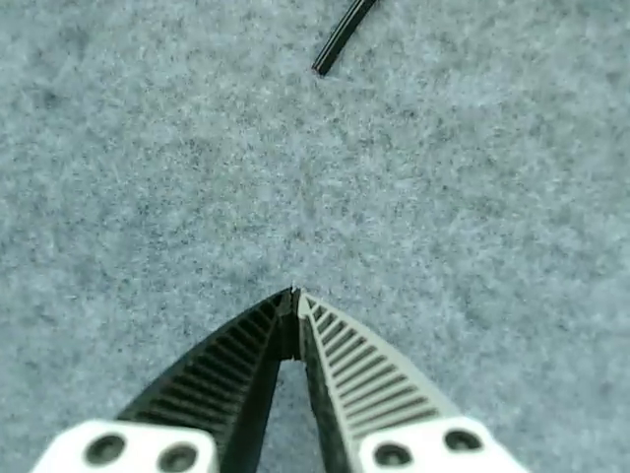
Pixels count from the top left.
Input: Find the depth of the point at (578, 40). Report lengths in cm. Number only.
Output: 14.5
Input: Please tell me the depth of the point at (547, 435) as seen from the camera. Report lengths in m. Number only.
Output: 0.143
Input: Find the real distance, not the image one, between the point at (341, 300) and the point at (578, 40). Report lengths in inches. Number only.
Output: 4.5
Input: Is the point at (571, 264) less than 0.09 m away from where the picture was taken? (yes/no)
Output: no
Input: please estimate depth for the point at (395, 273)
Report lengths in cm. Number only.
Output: 14.8
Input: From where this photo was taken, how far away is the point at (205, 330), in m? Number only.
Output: 0.151
